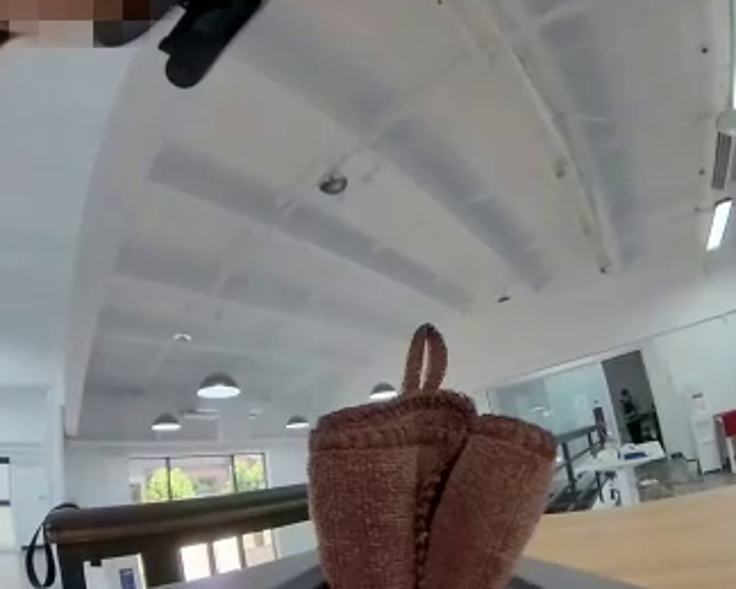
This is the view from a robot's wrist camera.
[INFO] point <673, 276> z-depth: 4.86 metres
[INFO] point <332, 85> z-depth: 2.73 metres
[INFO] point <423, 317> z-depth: 7.21 metres
